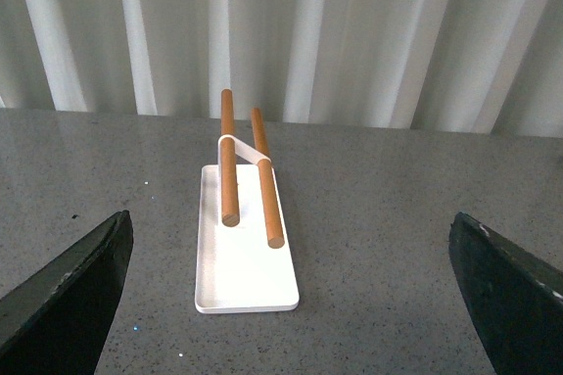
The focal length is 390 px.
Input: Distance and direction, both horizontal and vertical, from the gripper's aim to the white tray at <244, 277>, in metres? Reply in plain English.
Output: The sideways and vertical offset from the gripper's axis to the white tray at <244, 277> is 0.016 m to the left and 0.261 m down.
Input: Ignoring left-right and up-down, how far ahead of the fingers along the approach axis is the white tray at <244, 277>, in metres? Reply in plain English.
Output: The approach-axis offset between the TCP and the white tray at <244, 277> is 0.213 m.
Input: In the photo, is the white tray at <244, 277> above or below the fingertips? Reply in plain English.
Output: The white tray at <244, 277> appears below the fingertips in the photo.
